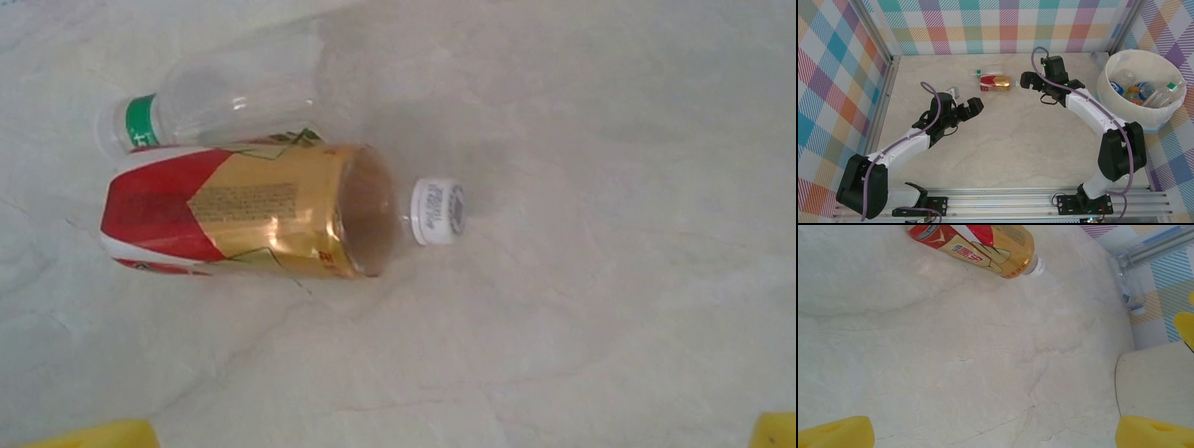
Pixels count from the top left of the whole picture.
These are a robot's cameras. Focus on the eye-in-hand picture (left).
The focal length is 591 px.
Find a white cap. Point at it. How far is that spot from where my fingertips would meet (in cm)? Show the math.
Where the fingertips would meet: pixel (452, 447), depth ≈ 9.3 cm
White cap: pixel (439, 211), depth ≈ 25.6 cm
Forward = object depth - fingertip depth = 25.6 - 9.3 = 16.3 cm
Right of the fingertips ≈ -0.3 cm
Down from the fingertips ≈ -4.1 cm
Straight-line distance = sqrt(forward^2 + right^2 + down^2) = sqrt(16.3^2 + (-0.3)^2 + (-4.1)^2) = 16.8 cm
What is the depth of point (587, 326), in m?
0.265
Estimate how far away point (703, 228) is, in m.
0.263
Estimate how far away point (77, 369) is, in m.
0.352
